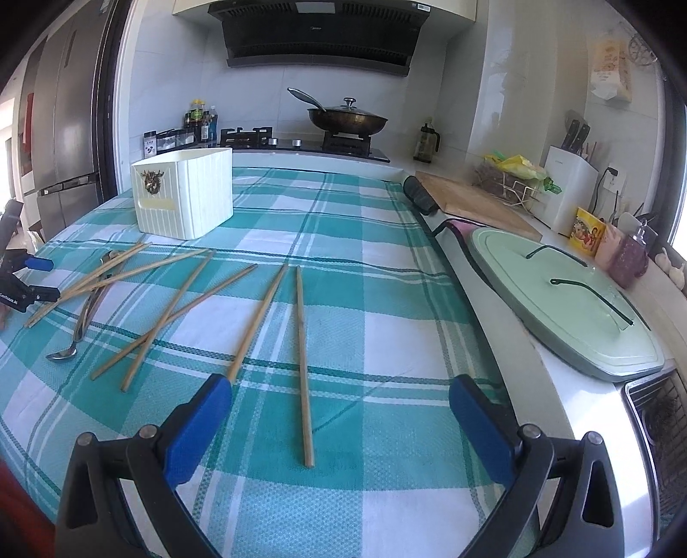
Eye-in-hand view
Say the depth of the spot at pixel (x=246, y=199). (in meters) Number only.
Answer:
0.506
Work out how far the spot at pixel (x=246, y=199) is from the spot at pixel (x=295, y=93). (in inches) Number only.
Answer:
17.3
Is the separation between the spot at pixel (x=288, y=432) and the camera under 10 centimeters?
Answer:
No.
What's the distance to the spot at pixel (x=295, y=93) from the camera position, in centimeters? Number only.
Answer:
62.4
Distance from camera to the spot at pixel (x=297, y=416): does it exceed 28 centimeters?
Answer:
No.
